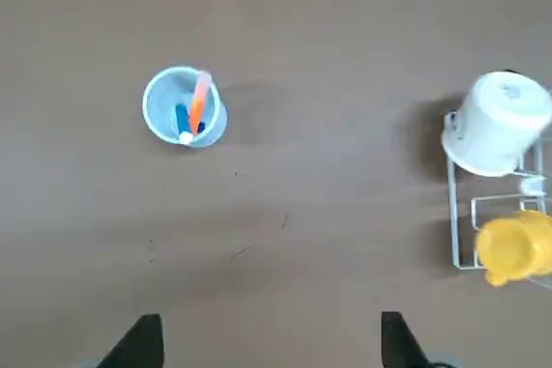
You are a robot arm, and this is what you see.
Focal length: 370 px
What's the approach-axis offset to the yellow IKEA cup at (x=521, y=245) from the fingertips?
Around 22.7 centimetres to go.
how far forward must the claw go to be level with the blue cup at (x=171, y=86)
Around 32.0 centimetres to go.
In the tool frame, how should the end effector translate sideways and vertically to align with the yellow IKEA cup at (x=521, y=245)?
The gripper should go 24.3 centimetres to the right and 3.5 centimetres down.
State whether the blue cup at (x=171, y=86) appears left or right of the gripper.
Left, no doubt.
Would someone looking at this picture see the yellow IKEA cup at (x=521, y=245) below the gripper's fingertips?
No.
